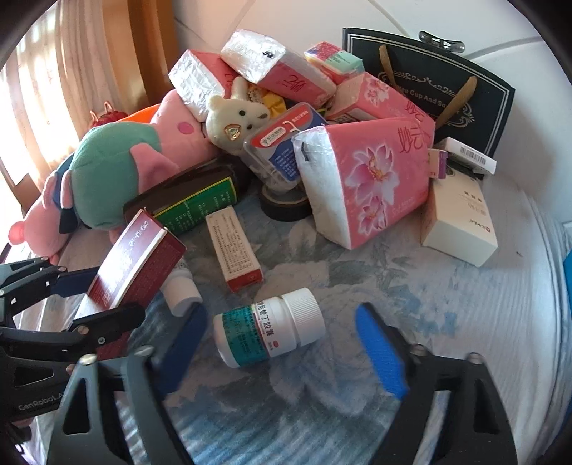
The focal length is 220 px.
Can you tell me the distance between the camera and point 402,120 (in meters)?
0.142

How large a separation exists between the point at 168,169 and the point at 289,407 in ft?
0.688

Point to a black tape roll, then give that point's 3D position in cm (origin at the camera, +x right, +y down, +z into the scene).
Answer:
(282, 206), at (0.1, -3.2, 18.5)

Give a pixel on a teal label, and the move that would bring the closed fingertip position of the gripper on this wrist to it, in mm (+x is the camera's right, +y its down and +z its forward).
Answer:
(245, 337), offset (-20, 11, -23)

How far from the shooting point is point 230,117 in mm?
157

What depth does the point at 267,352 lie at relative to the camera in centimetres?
10.8

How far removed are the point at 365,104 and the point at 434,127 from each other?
10.4 centimetres

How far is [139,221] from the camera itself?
130mm

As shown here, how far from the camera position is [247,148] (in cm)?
16.6

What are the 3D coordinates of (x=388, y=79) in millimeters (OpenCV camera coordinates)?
(159, -245, 231)

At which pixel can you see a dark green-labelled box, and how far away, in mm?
(190, 200), 166 mm

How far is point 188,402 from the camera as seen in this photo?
0.351 ft

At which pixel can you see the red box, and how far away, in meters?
(140, 258), 0.115 meters

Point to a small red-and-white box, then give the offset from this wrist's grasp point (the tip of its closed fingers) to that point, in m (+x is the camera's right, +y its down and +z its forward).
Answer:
(236, 250), offset (-0.034, -0.032, 0.028)

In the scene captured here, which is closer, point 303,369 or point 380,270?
point 303,369

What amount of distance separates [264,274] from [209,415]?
0.363 ft

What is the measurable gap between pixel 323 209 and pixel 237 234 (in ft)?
0.222

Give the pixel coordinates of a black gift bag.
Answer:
(447, 83)

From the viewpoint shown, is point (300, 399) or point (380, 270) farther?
point (380, 270)

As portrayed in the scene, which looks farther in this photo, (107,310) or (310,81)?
(310,81)

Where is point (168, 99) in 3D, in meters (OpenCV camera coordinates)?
(-0.128, -0.163, 0.185)

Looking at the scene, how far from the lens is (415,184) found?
15.7 centimetres

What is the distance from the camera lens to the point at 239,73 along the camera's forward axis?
165mm
